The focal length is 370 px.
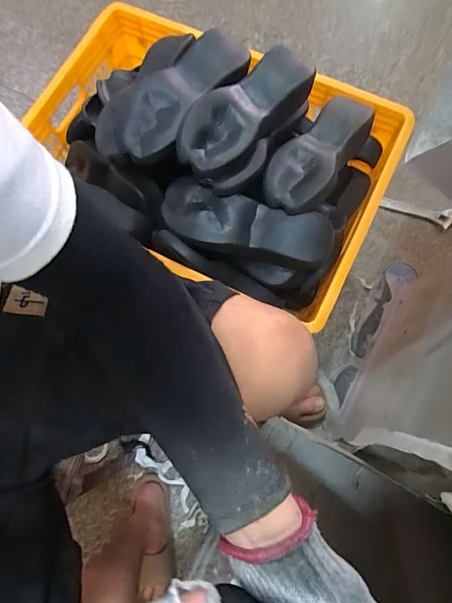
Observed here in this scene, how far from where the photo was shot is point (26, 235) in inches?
8.19

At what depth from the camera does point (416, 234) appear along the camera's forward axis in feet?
3.531

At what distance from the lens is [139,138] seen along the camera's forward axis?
0.570 metres

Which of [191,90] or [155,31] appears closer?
[191,90]

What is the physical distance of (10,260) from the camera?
0.700ft

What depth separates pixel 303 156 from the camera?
629 mm

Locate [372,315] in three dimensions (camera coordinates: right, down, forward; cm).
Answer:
(39.4, 3.7, 100.4)

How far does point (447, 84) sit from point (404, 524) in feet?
2.575

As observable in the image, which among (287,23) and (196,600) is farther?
(287,23)

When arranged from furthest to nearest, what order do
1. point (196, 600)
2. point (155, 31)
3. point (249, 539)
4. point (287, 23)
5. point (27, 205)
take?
point (287, 23)
point (155, 31)
point (249, 539)
point (196, 600)
point (27, 205)

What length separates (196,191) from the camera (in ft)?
1.977

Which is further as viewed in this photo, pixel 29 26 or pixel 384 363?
pixel 29 26

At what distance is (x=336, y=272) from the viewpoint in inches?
24.71

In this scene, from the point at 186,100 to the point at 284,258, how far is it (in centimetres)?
29.7

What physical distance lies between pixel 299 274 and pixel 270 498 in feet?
1.570

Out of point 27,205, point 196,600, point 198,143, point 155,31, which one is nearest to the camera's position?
point 27,205

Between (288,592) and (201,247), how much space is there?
1.556ft

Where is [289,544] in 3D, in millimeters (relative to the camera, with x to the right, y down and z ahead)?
(41, 156, 239)

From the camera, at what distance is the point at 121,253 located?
28.1 centimetres

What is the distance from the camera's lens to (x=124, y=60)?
2.912ft

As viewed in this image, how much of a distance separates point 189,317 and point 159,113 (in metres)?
0.452

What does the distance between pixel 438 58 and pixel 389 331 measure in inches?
35.99

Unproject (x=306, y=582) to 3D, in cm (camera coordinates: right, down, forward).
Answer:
(5.0, 17.5, 23.2)
